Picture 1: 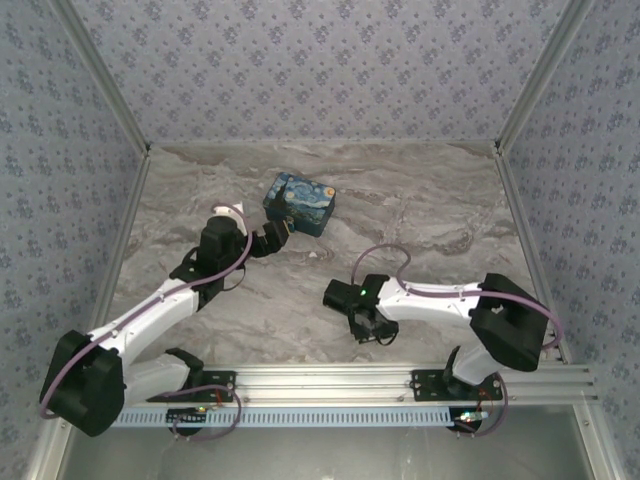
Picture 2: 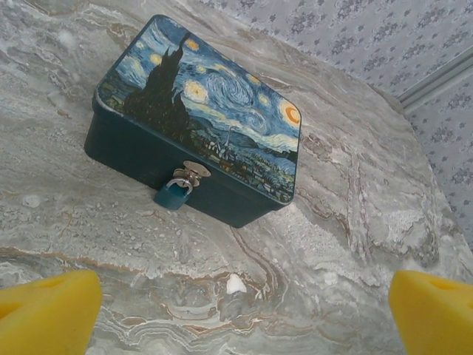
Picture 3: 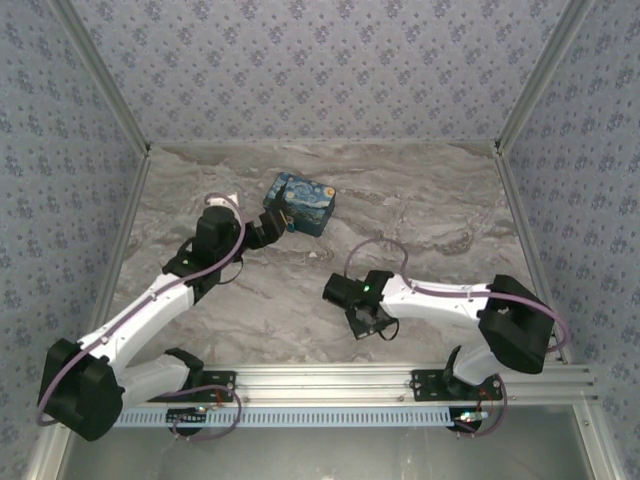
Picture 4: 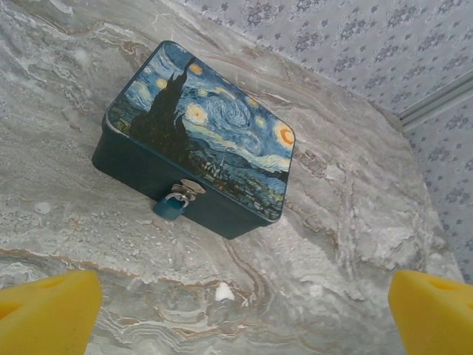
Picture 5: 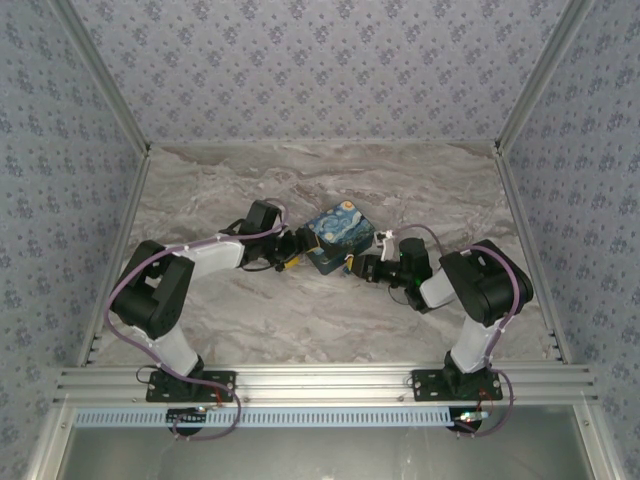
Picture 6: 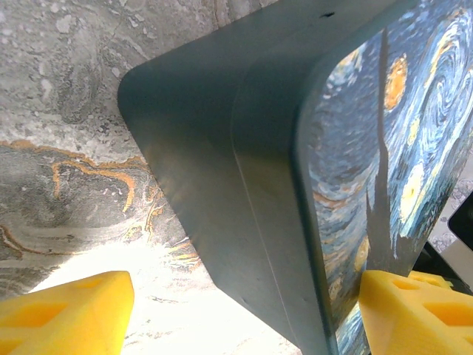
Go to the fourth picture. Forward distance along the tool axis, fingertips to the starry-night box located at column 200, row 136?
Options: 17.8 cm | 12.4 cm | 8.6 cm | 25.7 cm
17.8 cm
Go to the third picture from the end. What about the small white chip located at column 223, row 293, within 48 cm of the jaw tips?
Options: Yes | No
Yes
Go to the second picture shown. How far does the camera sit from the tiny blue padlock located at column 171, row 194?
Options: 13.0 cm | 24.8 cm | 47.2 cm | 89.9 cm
24.8 cm
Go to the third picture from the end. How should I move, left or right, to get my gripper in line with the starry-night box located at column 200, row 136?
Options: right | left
left
